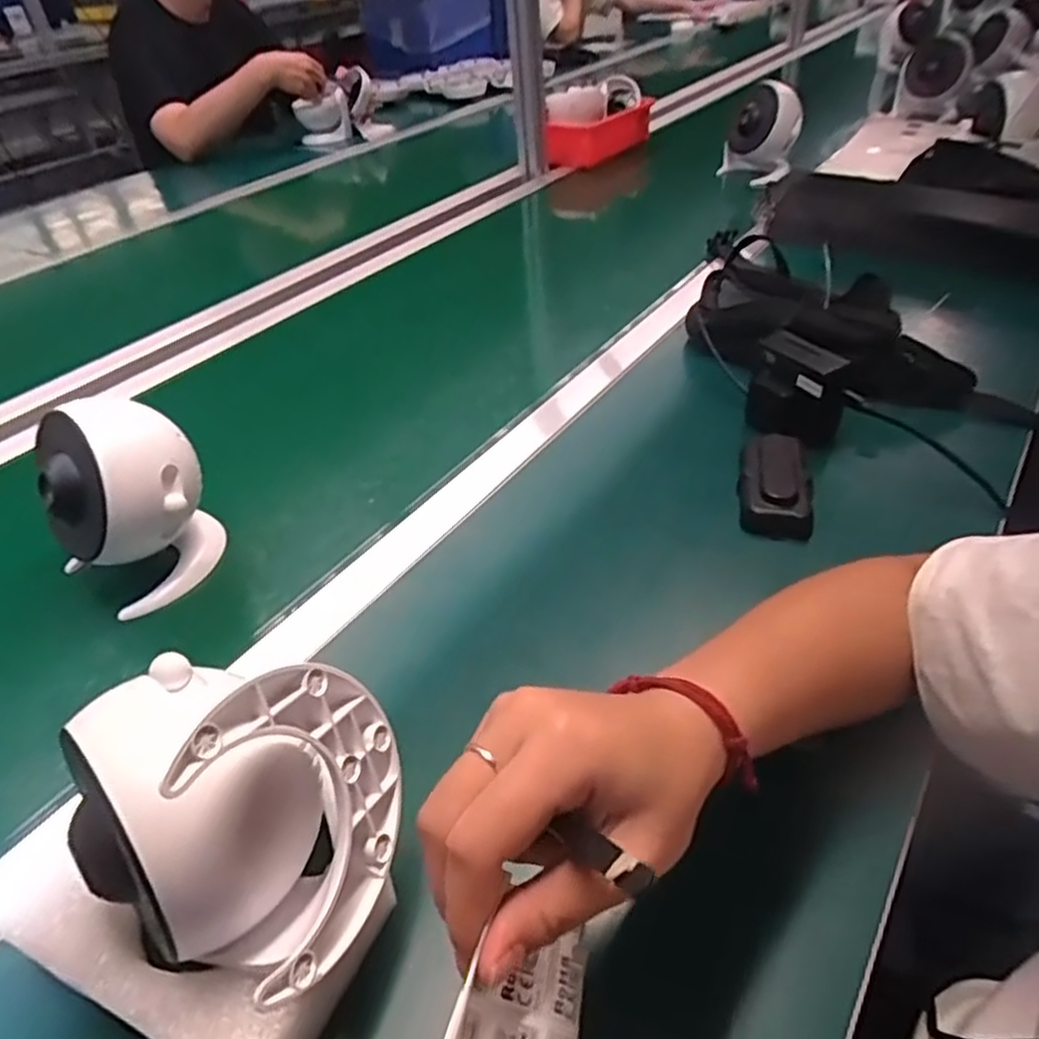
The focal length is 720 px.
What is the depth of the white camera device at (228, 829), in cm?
29.4
